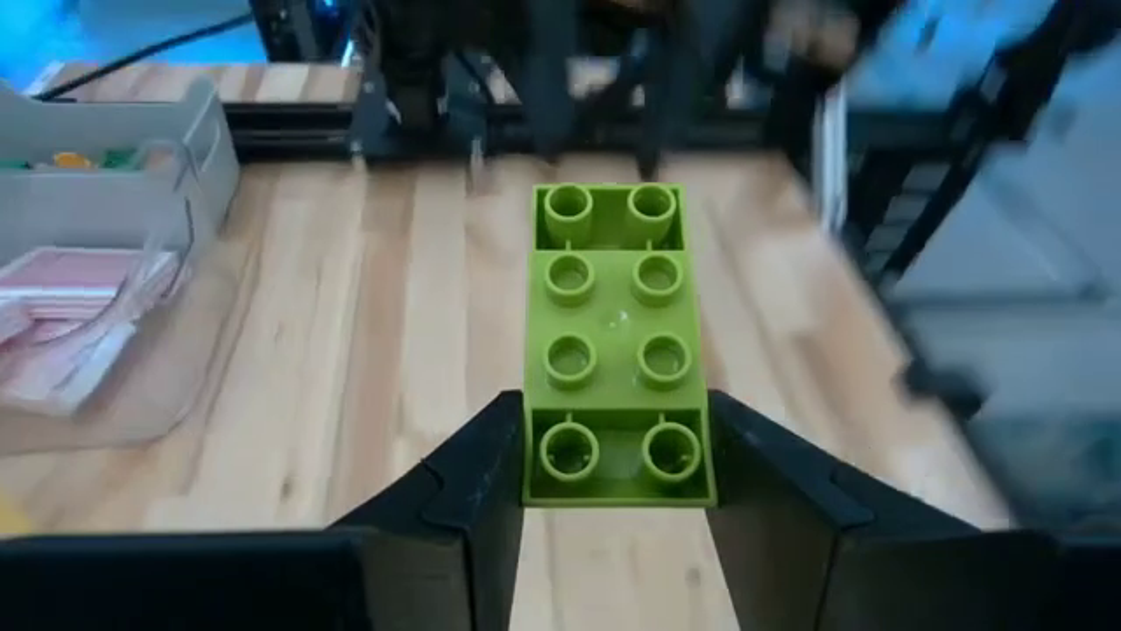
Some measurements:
- Give an estimate of the overall length of the green block.
- 0.06 m
- Work out how far the green block is from the camera's viewpoint.
- 0.10 m
- Not the length, the width: how wide is the green block?
- 0.03 m
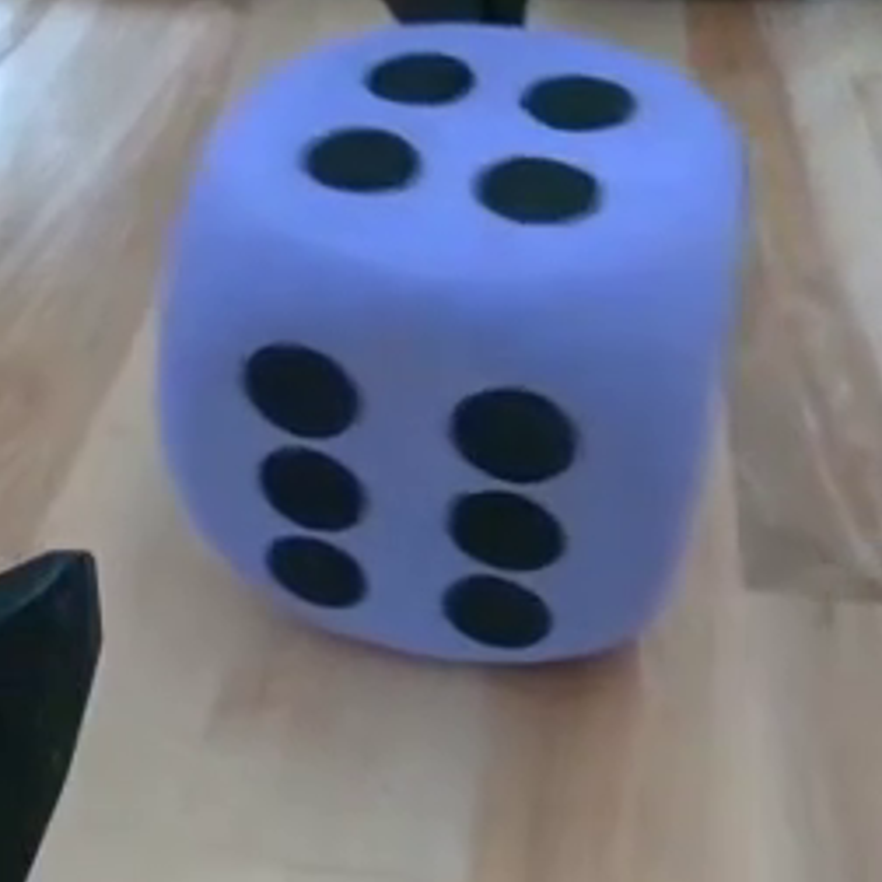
- Work out how far the die is from the camera's viewpoint.
- 0.14 m
- Not the length, the width: how wide is the die?
- 0.08 m
